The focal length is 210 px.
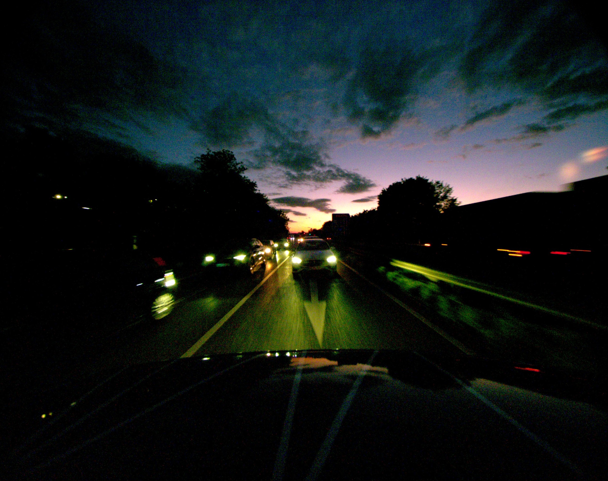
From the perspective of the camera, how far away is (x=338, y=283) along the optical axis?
7.44 meters

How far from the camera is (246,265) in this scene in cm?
864

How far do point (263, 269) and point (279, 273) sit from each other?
2.13m

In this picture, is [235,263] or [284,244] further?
[284,244]

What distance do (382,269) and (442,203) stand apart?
30.9m

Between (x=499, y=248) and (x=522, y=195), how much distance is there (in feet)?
11.5

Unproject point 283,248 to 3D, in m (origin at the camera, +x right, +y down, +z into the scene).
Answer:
(-3.02, 0.79, 29.11)

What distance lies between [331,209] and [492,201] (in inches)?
748

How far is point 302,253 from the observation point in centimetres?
923

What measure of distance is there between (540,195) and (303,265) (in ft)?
41.0

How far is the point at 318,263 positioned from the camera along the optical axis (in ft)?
26.9

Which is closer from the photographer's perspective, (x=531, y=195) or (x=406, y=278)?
(x=406, y=278)

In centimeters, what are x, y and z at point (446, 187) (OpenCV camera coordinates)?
(2204, -860, 3333)

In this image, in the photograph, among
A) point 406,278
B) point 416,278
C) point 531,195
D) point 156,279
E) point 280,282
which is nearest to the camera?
point 156,279

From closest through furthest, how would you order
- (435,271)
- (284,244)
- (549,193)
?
(435,271)
(549,193)
(284,244)

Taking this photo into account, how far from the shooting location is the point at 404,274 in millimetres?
6809

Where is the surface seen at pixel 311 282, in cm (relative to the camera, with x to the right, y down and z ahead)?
(22, 143, 775)

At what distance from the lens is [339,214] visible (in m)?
30.7

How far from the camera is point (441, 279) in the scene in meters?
4.73

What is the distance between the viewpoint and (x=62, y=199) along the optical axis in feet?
82.9

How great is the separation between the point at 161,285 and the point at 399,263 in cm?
640

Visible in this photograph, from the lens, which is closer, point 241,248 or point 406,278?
point 406,278

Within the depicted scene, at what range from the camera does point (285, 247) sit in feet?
95.0
